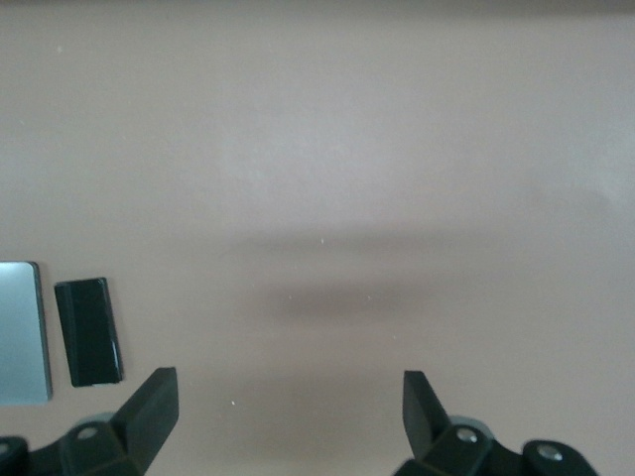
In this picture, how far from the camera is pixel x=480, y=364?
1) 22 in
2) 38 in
1)

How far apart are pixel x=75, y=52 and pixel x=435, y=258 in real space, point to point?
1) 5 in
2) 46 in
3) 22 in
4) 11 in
3)

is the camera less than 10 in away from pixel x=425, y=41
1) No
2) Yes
1)

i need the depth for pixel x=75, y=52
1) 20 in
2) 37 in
1)

